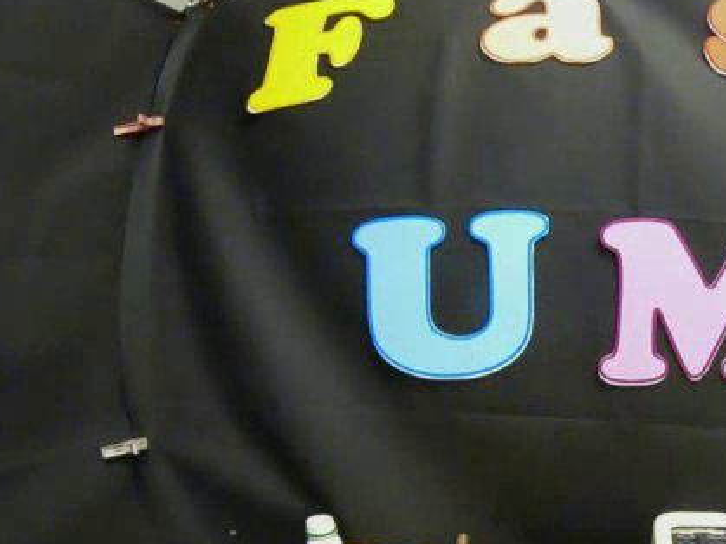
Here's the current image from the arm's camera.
Could you estimate how far the point at 127,335 is from the camera?
Roughly 45.6 inches from the viewpoint.
So how far away from us is the point at 706,418 in this picture?
29.9 inches, roughly.
Which is at less depth: the point at 156,432 or the point at 399,333?
It's the point at 399,333.
Camera distance of the point at 388,217?
Approximately 40.1 inches.
what is distance of the point at 326,181 to the camera
Somewhere near 42.5 inches.
Give an estimate of the distance between the point at 127,335 and the point at 326,181.
Looks like 21.8 inches.
Tell me how far into the scene the point at 207,401 sits, measured from the camera.
Roughly 43.3 inches from the viewpoint.
Give the 3D distance separating the point at 388,217 and the point at 706,418.
My estimate is 26.8 inches.
